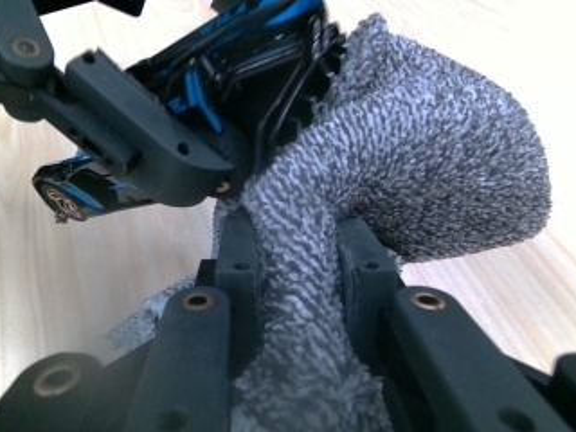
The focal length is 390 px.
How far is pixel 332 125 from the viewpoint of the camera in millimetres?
93

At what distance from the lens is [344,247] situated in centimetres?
8.5

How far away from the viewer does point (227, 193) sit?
3.69 inches

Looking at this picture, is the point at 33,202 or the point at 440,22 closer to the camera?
the point at 33,202

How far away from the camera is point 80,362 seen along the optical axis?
0.187 feet

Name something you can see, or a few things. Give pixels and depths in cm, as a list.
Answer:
- grey fuzzy cloth (416, 170): 9.6 cm

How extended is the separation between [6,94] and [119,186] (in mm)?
54

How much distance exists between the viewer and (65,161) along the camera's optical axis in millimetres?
137

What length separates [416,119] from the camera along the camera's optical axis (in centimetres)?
9.3

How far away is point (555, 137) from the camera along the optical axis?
277mm

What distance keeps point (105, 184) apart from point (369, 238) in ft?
0.309

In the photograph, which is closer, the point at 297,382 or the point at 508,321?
the point at 297,382

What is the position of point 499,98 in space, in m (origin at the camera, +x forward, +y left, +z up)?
(0.099, -0.051, 0.029)

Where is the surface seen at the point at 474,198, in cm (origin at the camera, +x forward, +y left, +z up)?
(10.2, -4.7, 0.4)

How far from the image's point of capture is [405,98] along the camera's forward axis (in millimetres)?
94

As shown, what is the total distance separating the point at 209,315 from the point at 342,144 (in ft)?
0.163

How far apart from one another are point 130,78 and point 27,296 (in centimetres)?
19.3

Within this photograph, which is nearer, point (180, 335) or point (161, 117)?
point (180, 335)
